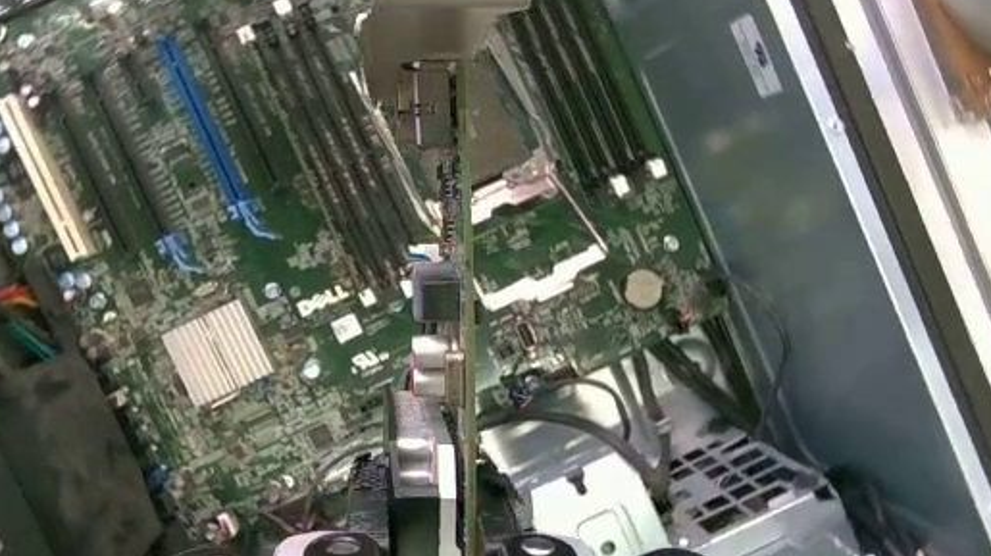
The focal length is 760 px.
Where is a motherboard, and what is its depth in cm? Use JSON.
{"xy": [191, 166], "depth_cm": 38.0}
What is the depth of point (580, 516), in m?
0.312
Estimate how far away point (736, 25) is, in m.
0.273
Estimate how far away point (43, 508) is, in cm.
27.8
